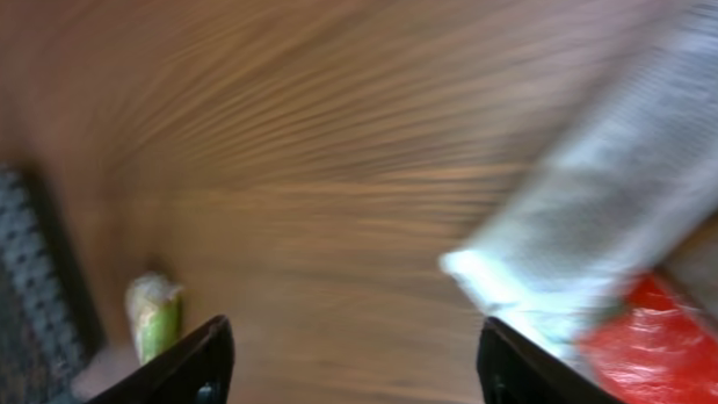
Query: Tell me if the point at (x=386, y=223) is beyond 19 cm from the camera.
Result: Yep.
Query: Give the depth of the point at (x=270, y=359) relative to the camera. Roughly is fine. Use a full sentence.
Result: From the viewpoint of this photo, the point at (x=270, y=359) is 37 cm away.
Query: Next: the point at (x=543, y=178) or the point at (x=238, y=102), which is closer to the camera? Use a full sentence.
Result: In this photo, of the point at (x=543, y=178) and the point at (x=238, y=102), the one closer to the camera is the point at (x=543, y=178).
Query: Which is the closer of the two, the point at (x=198, y=310) or the point at (x=359, y=150)? Use a full sentence.
Result: Looking at the point at (x=198, y=310) and the point at (x=359, y=150), what sits nearer the lens is the point at (x=359, y=150).
